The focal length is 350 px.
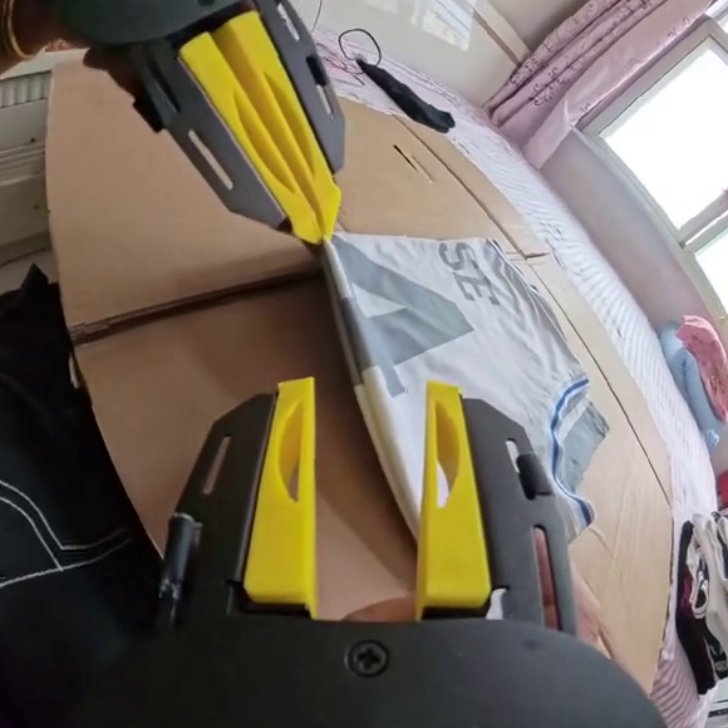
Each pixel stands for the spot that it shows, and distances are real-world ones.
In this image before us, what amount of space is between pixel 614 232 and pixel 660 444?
9.366 ft

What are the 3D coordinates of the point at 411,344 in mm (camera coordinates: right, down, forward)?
(63, -26, 467)

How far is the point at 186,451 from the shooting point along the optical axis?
0.916 feet

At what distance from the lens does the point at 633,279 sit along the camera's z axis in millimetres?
2976

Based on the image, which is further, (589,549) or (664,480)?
(664,480)

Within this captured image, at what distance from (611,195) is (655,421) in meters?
2.92

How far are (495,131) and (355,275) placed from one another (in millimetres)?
3316

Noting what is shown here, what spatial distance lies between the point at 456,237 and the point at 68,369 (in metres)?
0.80

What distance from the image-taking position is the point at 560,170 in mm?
3066

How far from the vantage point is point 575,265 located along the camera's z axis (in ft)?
5.82

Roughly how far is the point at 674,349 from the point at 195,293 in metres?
3.50

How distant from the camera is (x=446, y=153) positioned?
4.121 ft

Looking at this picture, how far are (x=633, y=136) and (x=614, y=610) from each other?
4.70 metres

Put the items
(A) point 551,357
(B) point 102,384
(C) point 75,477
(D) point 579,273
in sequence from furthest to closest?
(D) point 579,273 → (A) point 551,357 → (B) point 102,384 → (C) point 75,477

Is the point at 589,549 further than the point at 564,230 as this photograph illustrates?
No

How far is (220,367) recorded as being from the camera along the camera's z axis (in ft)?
1.10

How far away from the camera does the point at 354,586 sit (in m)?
0.28

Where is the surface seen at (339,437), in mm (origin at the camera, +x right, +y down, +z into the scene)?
(-25, 76, 359)

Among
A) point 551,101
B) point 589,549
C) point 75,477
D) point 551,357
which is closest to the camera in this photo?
point 75,477

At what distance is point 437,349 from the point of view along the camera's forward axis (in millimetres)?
491

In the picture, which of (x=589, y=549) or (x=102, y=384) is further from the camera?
(x=589, y=549)

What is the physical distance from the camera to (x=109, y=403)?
0.863ft

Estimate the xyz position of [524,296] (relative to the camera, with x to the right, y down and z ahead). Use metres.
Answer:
(0.367, -0.158, 0.757)
